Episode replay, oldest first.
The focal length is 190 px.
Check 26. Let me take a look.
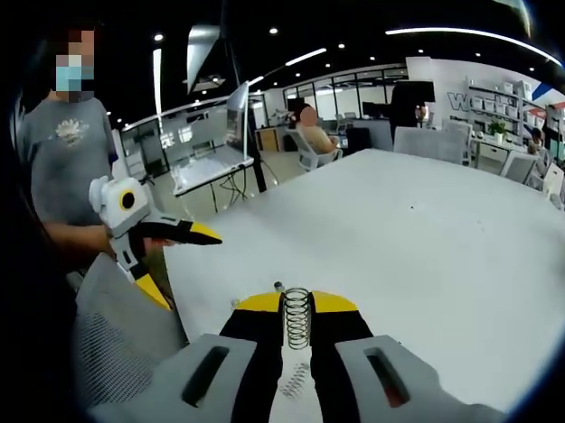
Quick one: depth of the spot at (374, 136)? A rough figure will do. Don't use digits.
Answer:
Fourteen feet
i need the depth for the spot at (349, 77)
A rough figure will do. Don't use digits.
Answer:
Fifteen feet
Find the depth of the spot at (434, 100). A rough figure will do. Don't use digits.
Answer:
Seven feet
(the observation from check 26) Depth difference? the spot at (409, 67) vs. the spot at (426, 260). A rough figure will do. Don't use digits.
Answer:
Nine feet
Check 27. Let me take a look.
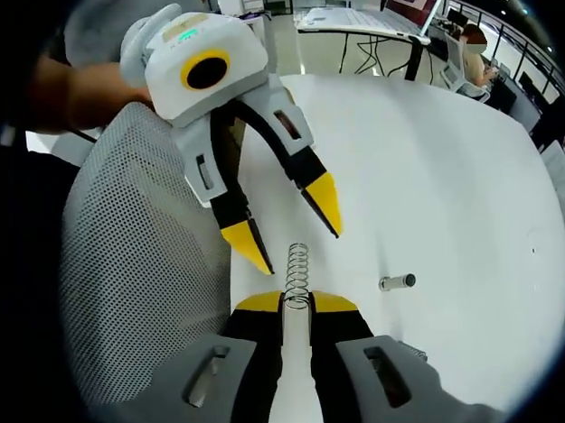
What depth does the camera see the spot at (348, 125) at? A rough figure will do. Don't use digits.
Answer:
One foot
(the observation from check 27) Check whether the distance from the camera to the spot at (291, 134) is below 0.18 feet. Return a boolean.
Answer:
False
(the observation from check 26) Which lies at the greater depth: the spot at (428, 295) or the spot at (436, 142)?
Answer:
The spot at (436, 142)
